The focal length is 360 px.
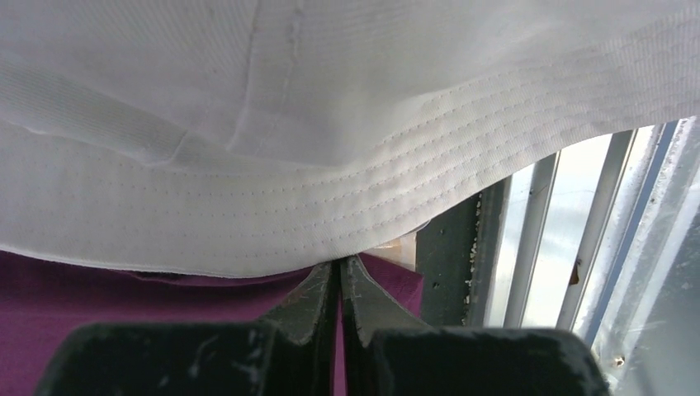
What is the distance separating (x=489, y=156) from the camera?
0.12m

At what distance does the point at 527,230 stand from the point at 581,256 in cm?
3.4

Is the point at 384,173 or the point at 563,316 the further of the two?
the point at 563,316

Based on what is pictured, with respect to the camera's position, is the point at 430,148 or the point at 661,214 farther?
the point at 661,214

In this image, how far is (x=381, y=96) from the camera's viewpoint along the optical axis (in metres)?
0.11

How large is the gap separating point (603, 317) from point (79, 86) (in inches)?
9.68

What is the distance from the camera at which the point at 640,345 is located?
19.9 cm

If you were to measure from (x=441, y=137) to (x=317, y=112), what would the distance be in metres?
0.04

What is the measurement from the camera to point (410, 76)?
0.10 metres

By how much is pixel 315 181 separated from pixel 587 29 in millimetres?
91

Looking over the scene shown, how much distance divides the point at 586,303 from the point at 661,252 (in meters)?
0.04

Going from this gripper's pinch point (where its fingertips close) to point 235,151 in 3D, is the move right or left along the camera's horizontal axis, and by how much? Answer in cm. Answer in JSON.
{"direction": "left", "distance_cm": 3.2}

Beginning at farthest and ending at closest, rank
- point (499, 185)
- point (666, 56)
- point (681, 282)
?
1. point (681, 282)
2. point (499, 185)
3. point (666, 56)

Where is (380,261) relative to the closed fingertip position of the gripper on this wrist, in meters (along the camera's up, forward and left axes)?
(-0.007, 0.008, -0.017)

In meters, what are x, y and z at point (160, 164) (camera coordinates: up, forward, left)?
(0.011, 0.113, 0.061)

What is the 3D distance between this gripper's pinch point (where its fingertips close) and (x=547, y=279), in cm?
10.3

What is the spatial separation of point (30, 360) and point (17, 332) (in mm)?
17

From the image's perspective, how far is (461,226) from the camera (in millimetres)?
170

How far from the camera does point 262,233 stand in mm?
125

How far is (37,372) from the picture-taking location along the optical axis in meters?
0.16

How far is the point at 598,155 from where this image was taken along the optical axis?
0.466ft

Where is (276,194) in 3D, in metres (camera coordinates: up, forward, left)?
(0.002, 0.123, 0.026)

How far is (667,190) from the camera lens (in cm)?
15.1

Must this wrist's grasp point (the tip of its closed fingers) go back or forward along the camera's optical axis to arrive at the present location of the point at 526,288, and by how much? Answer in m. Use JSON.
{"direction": "forward", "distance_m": 0.025}

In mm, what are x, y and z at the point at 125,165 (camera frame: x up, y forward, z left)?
(11, 115, 73)

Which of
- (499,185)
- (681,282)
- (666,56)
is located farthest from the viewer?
(681,282)
